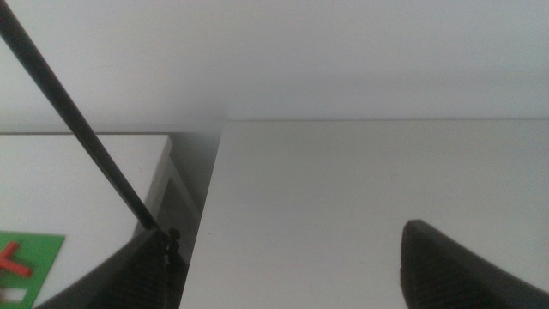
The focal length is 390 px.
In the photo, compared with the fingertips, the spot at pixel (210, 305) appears lower.
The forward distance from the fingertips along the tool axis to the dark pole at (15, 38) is 24.9 centimeters.
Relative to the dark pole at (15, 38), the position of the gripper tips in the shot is lower.
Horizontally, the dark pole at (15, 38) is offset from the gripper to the left.
